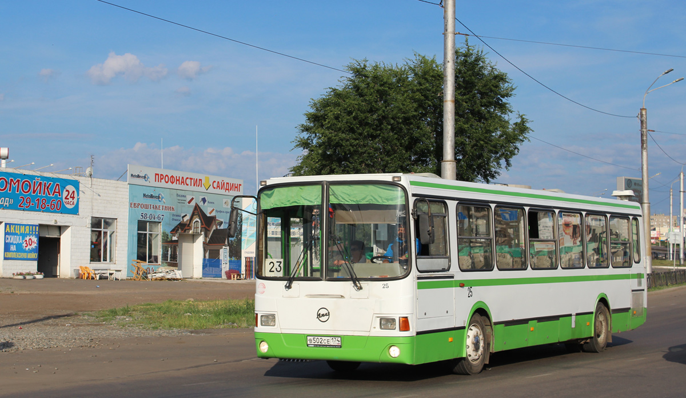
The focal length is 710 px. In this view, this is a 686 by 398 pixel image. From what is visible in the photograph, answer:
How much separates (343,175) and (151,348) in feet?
21.5

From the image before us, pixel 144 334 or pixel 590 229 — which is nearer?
pixel 590 229

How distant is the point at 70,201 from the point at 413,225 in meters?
36.5

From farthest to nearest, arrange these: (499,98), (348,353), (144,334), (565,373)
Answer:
(499,98) > (144,334) > (565,373) > (348,353)

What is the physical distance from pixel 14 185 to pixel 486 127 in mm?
25812

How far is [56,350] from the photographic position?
13.2 m

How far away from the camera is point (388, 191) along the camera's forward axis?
9.30 meters

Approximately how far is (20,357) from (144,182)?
3505cm

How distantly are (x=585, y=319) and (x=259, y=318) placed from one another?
657 centimetres

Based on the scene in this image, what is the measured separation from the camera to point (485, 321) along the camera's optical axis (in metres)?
10.7

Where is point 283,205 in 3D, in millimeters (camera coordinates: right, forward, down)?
(-826, 9930, 88)

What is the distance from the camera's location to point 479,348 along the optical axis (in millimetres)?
10406

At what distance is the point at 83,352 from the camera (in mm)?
13031

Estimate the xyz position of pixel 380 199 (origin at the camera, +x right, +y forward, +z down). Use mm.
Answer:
(492, 9336, 8)

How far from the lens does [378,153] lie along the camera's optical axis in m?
28.8

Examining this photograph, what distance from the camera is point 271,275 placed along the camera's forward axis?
9797 mm

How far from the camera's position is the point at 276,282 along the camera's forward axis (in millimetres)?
9688

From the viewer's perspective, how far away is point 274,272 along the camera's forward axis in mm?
9789

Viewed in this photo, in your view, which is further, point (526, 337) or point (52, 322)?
point (52, 322)

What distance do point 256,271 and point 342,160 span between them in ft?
65.9

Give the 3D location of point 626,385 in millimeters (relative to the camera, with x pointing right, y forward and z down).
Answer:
(3830, 9594, 2515)

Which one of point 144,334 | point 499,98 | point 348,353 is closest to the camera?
point 348,353

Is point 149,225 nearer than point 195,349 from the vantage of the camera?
No
